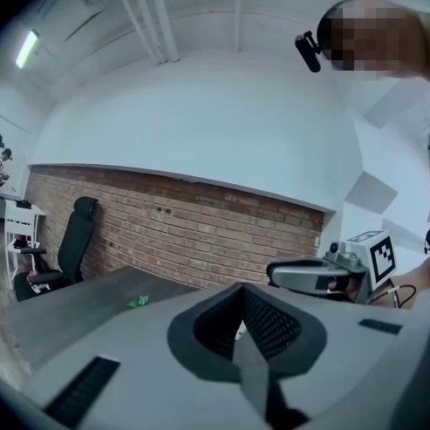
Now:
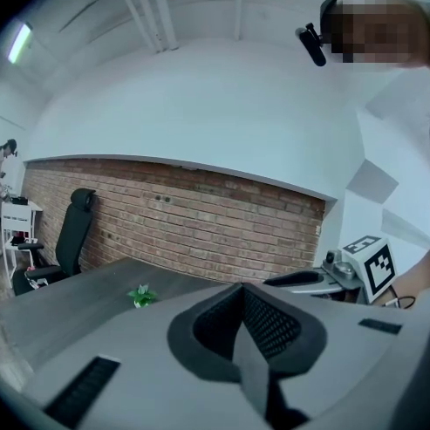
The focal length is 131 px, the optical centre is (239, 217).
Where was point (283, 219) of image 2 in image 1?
[282, 231]
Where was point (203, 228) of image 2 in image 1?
[203, 239]
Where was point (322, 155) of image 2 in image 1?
[320, 167]
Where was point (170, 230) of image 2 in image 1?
[171, 241]
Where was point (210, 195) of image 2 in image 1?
[210, 208]
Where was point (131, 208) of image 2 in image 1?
[133, 218]
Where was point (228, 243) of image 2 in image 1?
[228, 255]
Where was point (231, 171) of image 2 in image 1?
[230, 184]
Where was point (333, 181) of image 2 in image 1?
[331, 193]
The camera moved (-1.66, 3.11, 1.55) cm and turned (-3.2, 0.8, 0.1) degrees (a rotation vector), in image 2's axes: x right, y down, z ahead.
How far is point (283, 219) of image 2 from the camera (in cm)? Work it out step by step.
Match in image 1: (282, 231)
Lens distortion: small
Without the rotation = (282, 231) rotated by (3.2, -0.8, -0.1) degrees = (280, 224)
Shift in y = 224 - 219 = 5 px, too small to triangulate
Depth ~ 83.0 cm
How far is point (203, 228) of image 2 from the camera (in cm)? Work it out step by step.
Match in image 1: (203, 239)
Lens distortion: small
Without the rotation = (203, 239) rotated by (3.2, -0.8, -0.1) degrees = (201, 232)
Shift in y = 232 - 228 = 4 px, too small to triangulate
Depth ~ 80.5 cm
